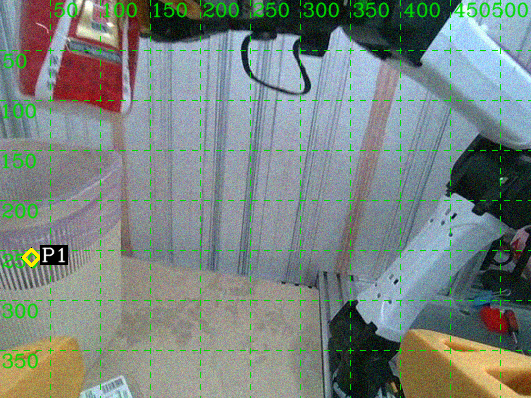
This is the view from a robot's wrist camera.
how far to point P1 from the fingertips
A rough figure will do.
366 millimeters
